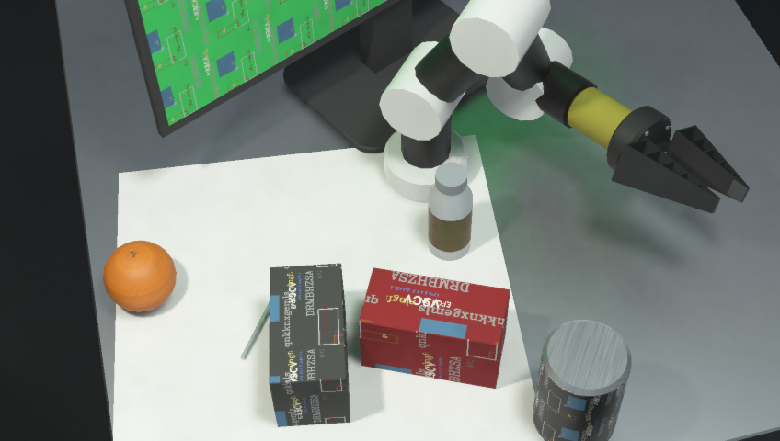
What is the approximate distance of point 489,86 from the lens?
3.918 ft

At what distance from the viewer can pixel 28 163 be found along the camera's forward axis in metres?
2.25

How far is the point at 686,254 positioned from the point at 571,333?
0.24 metres

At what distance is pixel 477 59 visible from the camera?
1034mm

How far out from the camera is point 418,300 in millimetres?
1058

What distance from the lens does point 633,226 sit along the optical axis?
1.20 metres

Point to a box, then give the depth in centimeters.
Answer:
[308,345], 102.9 centimeters

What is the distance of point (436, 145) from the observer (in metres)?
1.18

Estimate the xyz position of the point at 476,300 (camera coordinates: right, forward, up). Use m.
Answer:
(0.077, 1.057, -0.072)

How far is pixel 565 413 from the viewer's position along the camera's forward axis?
993 millimetres

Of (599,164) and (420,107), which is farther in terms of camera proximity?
(599,164)

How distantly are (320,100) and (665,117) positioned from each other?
387mm

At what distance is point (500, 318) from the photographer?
3.427 ft

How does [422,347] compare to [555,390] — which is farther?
[422,347]

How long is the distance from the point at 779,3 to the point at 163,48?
1774 millimetres

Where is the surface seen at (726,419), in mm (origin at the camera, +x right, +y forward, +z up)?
(302, 1065, -179)

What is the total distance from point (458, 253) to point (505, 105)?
16.1 cm

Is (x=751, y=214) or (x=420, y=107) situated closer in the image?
(x=420, y=107)
